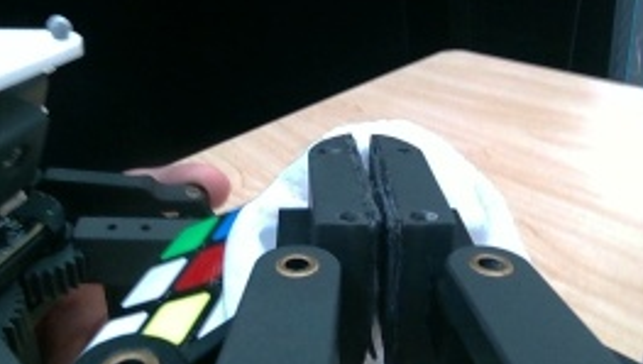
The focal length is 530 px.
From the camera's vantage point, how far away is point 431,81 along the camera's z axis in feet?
1.890

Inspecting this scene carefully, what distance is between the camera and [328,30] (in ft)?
4.153

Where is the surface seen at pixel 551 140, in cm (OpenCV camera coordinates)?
(18.9, -3.5, 43.7)

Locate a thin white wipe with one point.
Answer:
(460, 182)

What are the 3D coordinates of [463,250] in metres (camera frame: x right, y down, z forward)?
(0.019, 0.009, 0.073)

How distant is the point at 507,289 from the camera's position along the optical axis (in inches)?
2.57

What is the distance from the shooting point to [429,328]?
0.078 meters

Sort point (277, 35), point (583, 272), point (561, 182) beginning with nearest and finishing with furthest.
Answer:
point (583, 272)
point (561, 182)
point (277, 35)

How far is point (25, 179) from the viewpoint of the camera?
0.146 m

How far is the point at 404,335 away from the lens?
0.258 ft

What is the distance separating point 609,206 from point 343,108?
275 millimetres

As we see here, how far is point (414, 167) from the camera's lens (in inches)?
3.61

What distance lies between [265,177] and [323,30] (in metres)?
0.884

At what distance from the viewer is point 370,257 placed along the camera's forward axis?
79 mm

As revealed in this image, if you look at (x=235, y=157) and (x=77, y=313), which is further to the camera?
(x=235, y=157)

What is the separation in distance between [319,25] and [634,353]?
1.096 m

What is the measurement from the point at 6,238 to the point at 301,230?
0.100m

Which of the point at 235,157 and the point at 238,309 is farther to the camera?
the point at 235,157
